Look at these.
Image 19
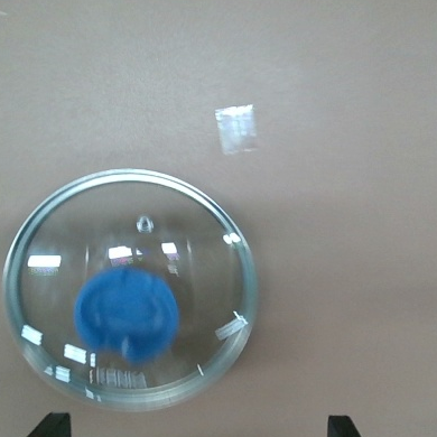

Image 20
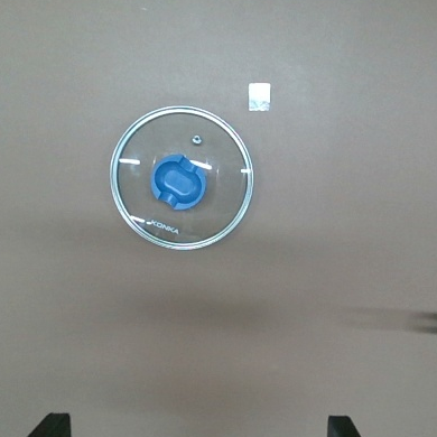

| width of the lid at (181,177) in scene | 17 centimeters |
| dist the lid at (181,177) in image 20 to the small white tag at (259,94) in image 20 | 14 centimeters |
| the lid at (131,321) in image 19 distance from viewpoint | 26 centimeters |
